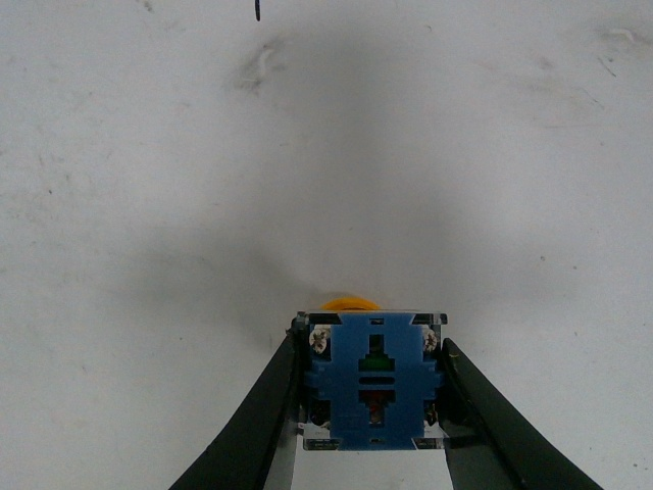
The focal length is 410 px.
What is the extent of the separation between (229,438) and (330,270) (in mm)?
106

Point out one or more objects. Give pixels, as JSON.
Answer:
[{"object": "yellow button", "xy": [350, 304]}]

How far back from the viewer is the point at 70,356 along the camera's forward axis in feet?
0.52

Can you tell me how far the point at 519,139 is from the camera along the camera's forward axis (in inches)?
7.15

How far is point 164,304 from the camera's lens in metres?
0.16

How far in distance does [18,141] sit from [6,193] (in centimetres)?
2.4

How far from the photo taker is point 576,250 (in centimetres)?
17.3

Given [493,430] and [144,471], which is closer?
[493,430]

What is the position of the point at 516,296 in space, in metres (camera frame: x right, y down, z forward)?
(0.079, 0.019, 0.168)

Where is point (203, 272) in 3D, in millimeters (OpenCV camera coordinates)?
(-50, 9, 166)

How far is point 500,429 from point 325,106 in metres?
0.15

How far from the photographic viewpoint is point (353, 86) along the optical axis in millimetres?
184

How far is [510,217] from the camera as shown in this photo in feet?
0.57

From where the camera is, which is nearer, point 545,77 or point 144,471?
point 144,471

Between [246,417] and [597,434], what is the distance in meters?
0.16

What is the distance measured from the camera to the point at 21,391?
0.16 m

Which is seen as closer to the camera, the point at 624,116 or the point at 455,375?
the point at 455,375

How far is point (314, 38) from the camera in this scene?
187 millimetres
